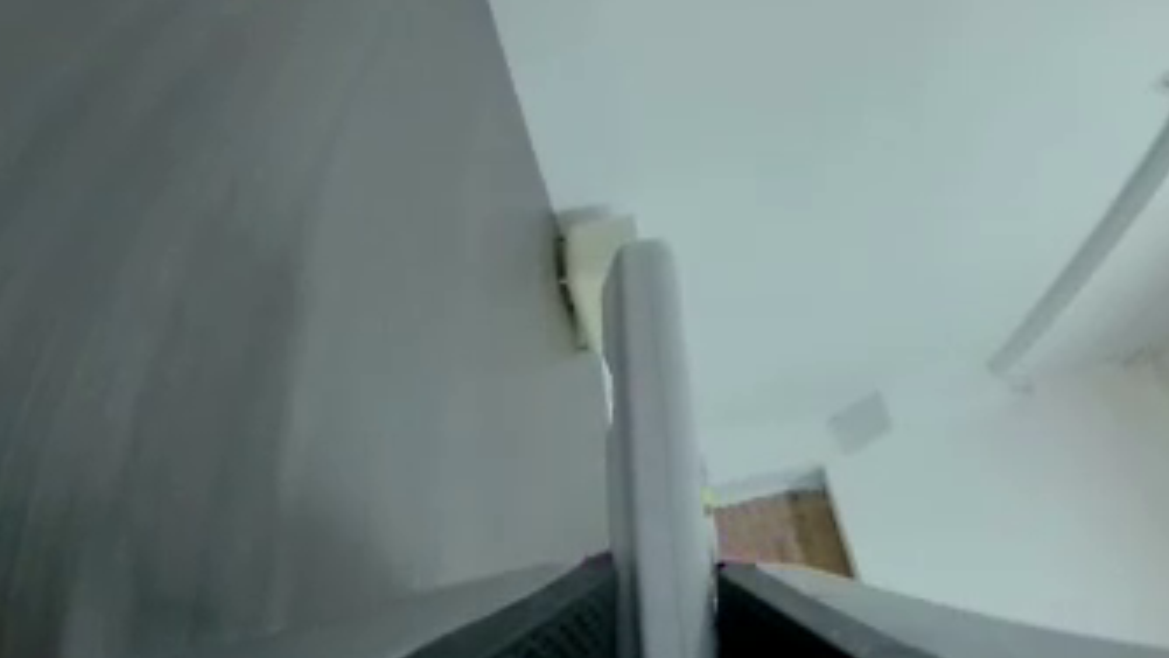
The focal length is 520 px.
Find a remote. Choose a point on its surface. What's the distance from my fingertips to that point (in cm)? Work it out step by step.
Where the fingertips would meet: pixel (689, 552), depth ≈ 11.0 cm
Remote: pixel (652, 474), depth ≈ 11.0 cm
Ahead = object depth − fingertip depth = 11.0 − 11.0 = 0.0 cm
Right of the fingertips ≈ -0.8 cm
Down from the fingertips ≈ -1.8 cm
Distance = √(ahead² + right² + down²) = √(0.0² + (-0.8)² + (-1.8)²) = 2.0 cm
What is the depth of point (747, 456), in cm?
190.2
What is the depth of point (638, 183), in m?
0.849
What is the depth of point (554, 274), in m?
0.762
